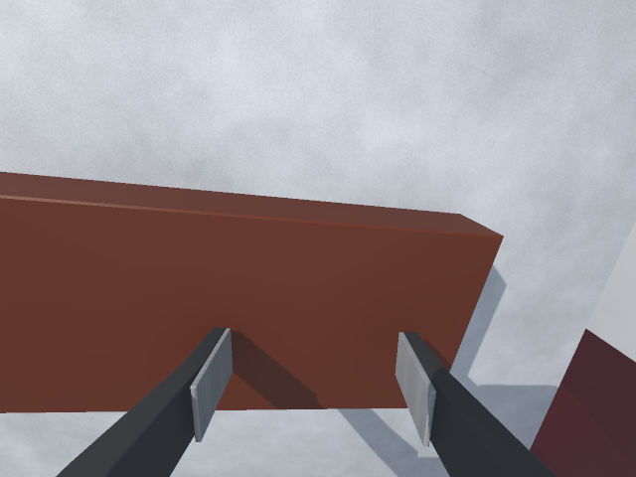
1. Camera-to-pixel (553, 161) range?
Maybe 14.1 cm.
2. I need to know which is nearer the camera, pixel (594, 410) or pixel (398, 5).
That would be pixel (398, 5).
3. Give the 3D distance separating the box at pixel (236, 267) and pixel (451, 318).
It's about 10.4 cm.
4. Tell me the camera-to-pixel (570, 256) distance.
That's 16.6 cm.
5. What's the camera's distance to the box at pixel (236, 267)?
I'd say 10.9 cm.
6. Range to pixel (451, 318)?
I'd estimate 13.1 cm.
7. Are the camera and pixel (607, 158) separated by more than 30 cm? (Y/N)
N
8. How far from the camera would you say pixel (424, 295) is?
12.4 cm or so.
